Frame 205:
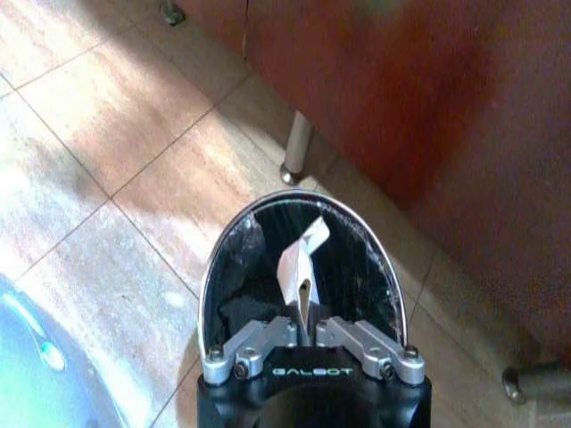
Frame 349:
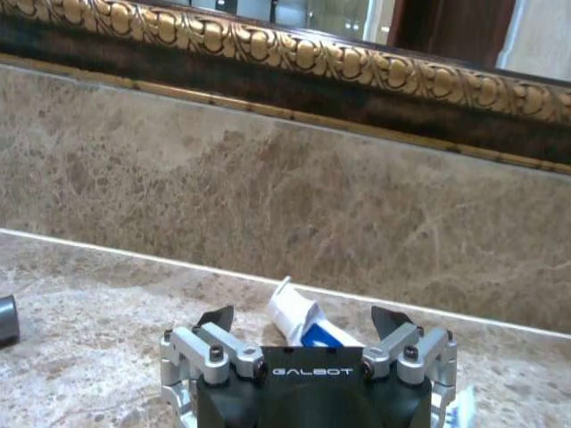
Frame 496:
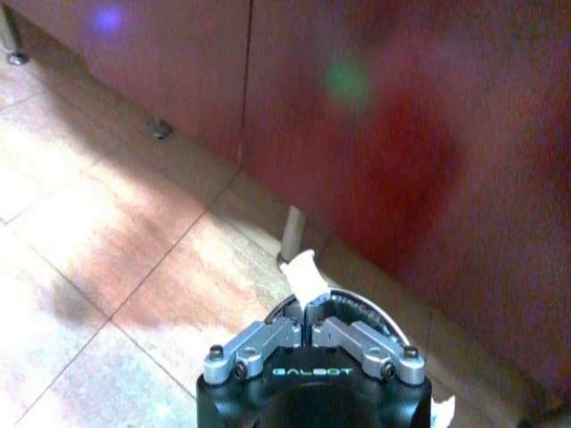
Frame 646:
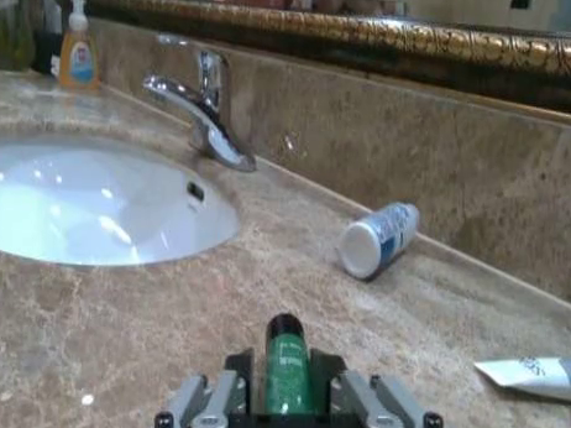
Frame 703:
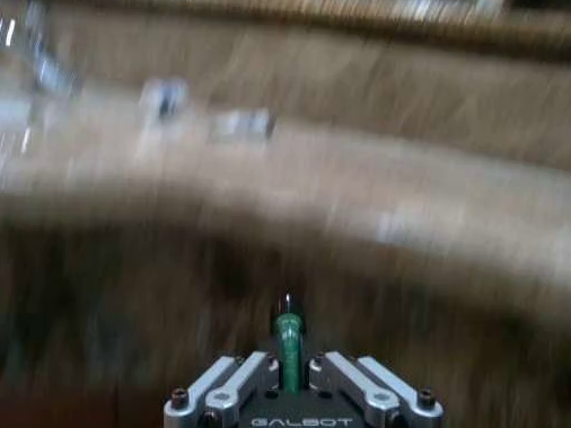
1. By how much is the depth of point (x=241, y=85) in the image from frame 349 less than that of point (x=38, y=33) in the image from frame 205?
500 mm
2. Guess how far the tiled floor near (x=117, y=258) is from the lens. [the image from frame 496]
roughly 676 mm
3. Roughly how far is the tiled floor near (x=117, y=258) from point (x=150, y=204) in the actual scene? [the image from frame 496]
roughly 143 mm
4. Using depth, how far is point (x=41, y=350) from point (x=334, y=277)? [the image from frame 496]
roughly 628 mm
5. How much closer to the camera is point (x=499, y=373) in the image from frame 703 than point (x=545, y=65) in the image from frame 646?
76 mm
